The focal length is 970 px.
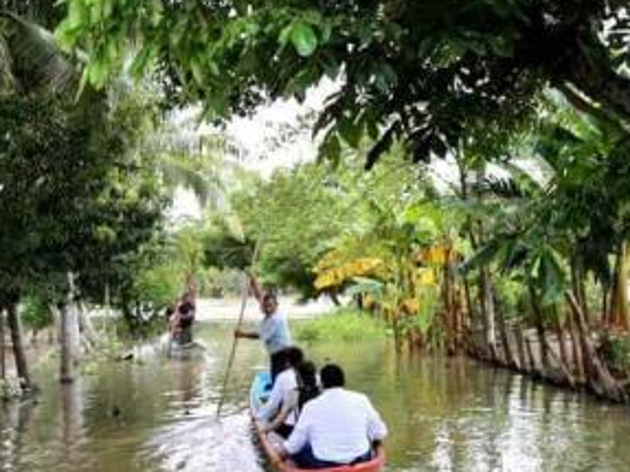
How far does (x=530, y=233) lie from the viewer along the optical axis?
5.50 meters

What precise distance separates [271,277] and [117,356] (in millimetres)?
14591

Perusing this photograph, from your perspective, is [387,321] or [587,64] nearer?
[587,64]

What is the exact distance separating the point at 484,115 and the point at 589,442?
306 inches

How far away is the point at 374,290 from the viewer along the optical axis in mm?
25086

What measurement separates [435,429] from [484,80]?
29.7 feet

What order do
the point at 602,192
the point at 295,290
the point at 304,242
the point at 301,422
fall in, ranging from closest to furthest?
the point at 602,192 → the point at 301,422 → the point at 304,242 → the point at 295,290

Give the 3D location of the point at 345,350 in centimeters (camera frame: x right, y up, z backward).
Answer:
(92, -341, -2855)

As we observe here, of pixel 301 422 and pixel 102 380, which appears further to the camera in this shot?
pixel 102 380

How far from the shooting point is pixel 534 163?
52.6ft

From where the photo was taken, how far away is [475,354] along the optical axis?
22872 millimetres

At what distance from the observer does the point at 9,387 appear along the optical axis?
18.1 m

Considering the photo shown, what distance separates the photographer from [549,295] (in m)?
4.84

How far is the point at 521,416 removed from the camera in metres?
14.3

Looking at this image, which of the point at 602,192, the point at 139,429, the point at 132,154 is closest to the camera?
the point at 602,192

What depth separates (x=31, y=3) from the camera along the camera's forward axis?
15.8 m

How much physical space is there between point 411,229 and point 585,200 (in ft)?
40.5

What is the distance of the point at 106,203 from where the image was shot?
15314 mm

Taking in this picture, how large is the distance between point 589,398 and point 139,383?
31.9 feet

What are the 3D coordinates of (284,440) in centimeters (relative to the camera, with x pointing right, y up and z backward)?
(-33, -219, -1023)

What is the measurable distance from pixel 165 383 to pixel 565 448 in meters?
10.9

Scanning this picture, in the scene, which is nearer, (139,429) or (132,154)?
(139,429)

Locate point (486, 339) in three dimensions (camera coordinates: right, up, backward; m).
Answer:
(3.86, -2.34, -21.58)
